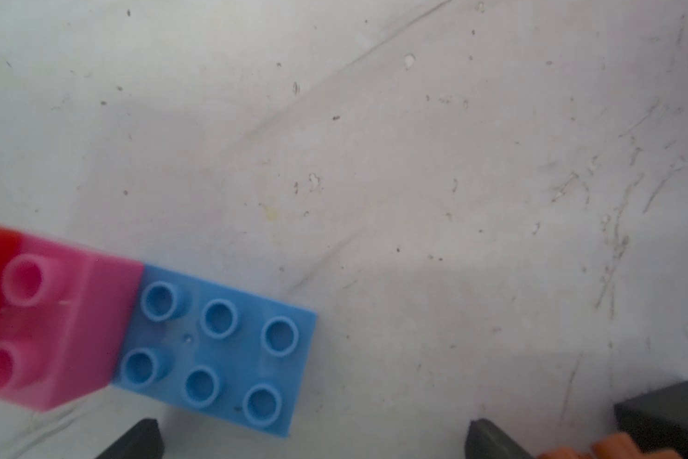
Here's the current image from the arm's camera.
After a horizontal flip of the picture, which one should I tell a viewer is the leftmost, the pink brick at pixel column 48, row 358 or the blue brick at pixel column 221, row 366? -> the blue brick
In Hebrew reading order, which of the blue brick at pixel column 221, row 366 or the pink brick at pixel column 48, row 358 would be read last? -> the pink brick
